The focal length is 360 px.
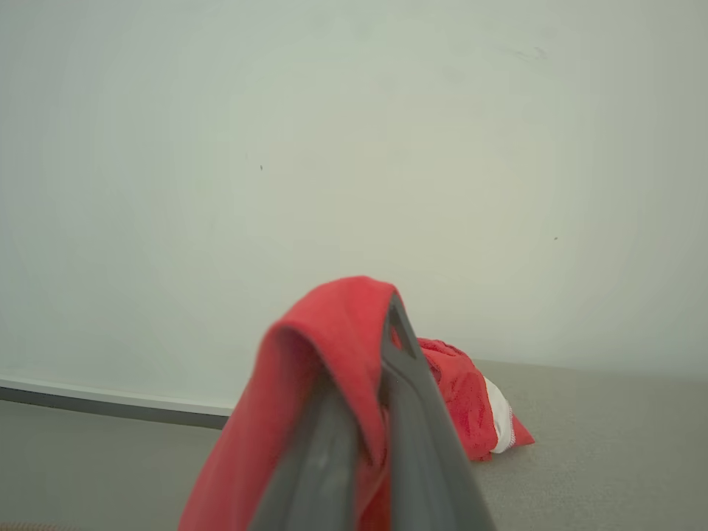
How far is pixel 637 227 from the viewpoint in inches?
24.02

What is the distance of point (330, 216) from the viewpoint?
67.2cm

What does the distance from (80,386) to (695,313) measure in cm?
133.3

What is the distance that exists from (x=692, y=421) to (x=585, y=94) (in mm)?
526

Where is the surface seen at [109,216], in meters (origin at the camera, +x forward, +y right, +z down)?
(0.713, -0.459, -0.091)

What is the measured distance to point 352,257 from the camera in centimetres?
68.9

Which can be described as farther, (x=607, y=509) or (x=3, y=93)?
(x=3, y=93)

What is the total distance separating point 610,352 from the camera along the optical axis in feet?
2.23

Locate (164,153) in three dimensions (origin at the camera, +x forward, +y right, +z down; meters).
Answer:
(0.672, -0.334, -0.196)

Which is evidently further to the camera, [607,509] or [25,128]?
[25,128]

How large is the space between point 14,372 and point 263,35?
2.963 feet

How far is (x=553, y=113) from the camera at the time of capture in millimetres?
581

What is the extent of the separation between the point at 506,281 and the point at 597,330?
8.82 inches

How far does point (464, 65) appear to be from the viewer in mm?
579

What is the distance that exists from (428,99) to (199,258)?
1.667 ft

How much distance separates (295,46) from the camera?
60.2 centimetres

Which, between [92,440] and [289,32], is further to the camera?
[92,440]

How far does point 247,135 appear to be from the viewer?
0.65m

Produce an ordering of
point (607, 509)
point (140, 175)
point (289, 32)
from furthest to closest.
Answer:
point (140, 175) → point (289, 32) → point (607, 509)

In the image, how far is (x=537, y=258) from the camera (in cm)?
64.9

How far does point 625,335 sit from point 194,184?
889mm

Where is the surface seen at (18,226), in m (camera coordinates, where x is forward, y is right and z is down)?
(0.736, -0.655, -0.077)

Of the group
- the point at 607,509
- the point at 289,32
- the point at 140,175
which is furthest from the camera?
the point at 140,175
